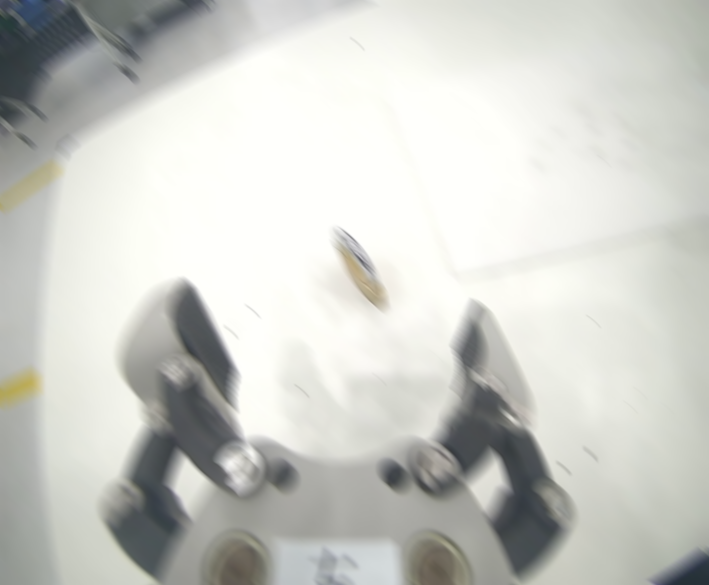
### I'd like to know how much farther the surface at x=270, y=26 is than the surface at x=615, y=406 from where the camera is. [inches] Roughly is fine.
about 59 inches

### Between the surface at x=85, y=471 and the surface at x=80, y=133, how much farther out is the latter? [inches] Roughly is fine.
about 60 inches

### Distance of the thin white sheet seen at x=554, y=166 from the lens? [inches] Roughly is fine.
about 8 inches

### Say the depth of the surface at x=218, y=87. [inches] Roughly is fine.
about 12 inches

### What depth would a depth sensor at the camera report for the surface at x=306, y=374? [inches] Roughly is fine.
about 8 inches

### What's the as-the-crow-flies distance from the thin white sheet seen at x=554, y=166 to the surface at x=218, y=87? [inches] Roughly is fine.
about 15 inches

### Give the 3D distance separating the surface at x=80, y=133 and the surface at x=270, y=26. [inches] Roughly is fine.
about 60 inches

